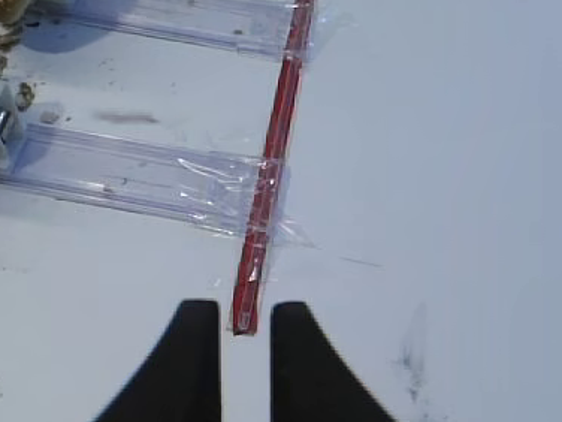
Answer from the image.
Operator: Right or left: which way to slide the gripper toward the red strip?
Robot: Easy: right.
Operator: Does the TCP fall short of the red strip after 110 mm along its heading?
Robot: yes
